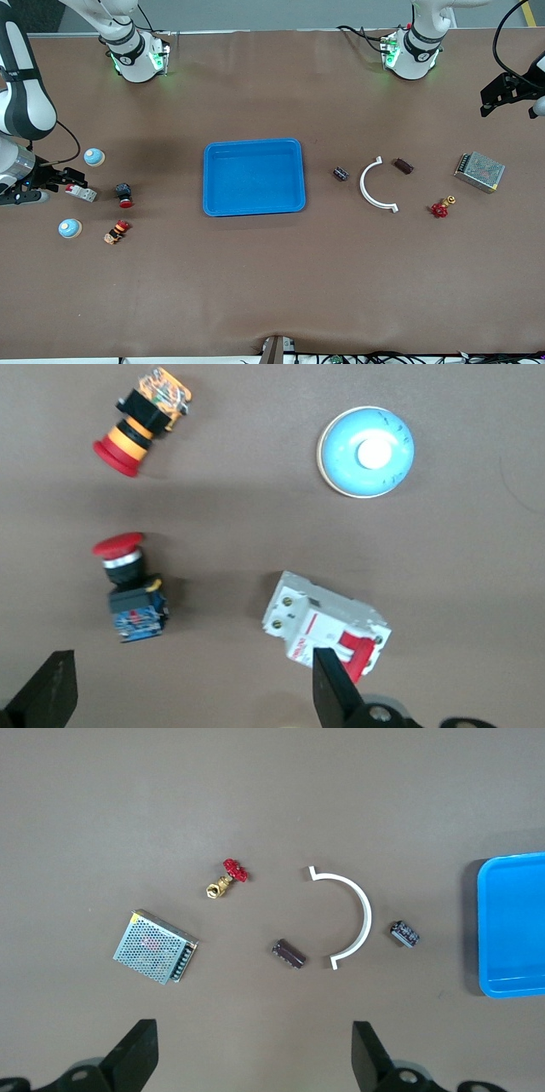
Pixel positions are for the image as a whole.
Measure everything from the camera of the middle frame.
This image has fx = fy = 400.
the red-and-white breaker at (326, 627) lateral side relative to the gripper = right
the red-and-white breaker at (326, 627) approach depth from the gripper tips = 8.1 centimeters
